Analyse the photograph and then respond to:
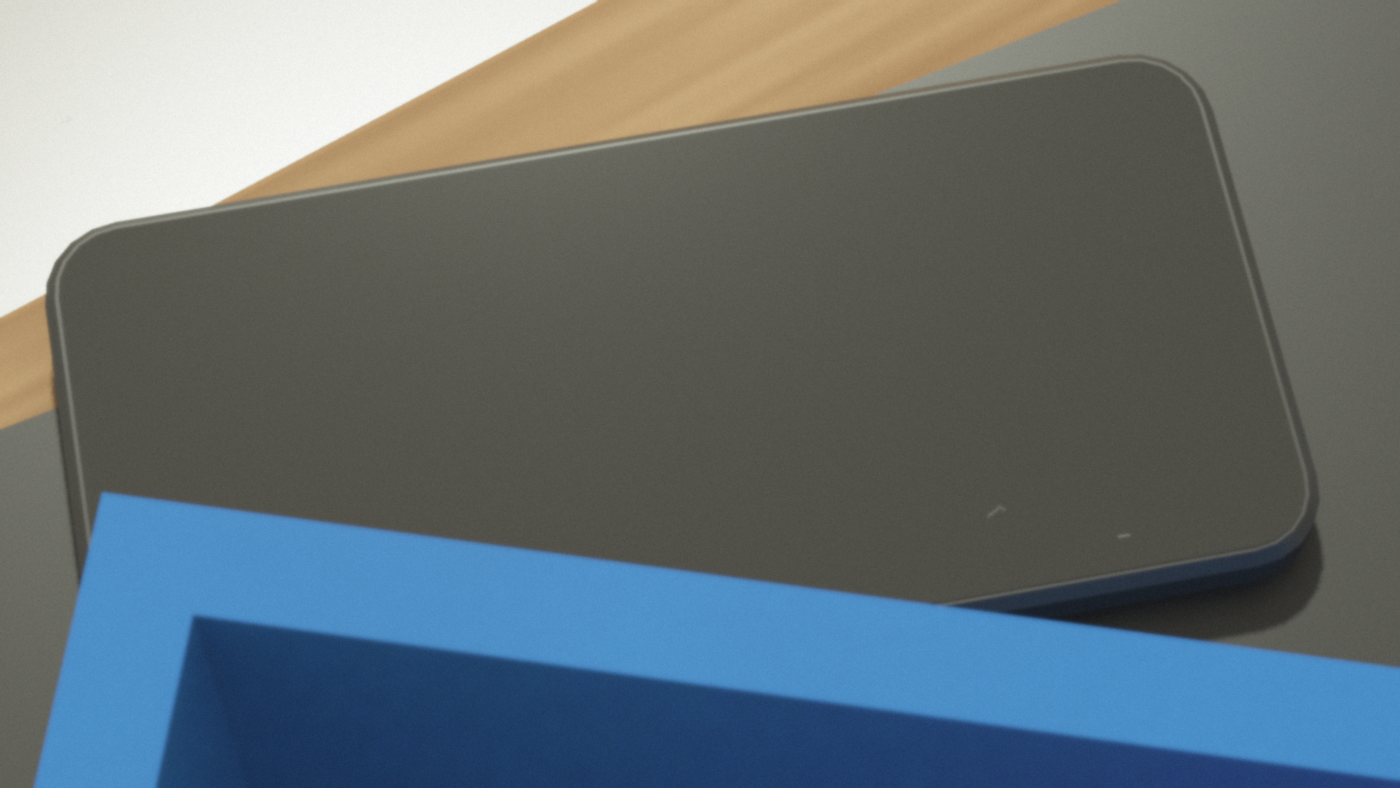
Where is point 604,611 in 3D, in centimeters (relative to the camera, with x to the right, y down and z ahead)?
(-0.9, 1.9, 33.9)

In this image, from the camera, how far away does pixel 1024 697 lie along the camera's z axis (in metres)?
0.336

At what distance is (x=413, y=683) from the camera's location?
34.7 centimetres

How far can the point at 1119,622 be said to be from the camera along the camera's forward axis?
46.8 centimetres

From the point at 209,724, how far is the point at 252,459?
0.378 feet

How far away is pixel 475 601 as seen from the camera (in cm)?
33.9

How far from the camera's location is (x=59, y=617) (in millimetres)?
467

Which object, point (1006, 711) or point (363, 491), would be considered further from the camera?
point (363, 491)

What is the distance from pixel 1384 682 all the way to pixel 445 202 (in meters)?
0.180

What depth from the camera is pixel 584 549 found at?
463 mm

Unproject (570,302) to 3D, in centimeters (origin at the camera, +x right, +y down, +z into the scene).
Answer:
(-1.6, -1.1, 47.7)

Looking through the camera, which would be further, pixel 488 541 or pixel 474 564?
pixel 488 541

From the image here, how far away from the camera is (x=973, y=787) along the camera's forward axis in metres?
0.350

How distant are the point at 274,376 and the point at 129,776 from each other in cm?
14.4

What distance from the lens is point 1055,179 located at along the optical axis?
48.4 centimetres

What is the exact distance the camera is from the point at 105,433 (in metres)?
0.469

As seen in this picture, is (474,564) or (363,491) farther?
(363,491)

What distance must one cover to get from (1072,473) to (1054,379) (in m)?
0.013

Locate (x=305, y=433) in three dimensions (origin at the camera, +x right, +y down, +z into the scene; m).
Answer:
(-0.049, 0.005, 0.469)

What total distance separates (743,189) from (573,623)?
0.503ft

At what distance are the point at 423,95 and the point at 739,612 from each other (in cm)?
17.8
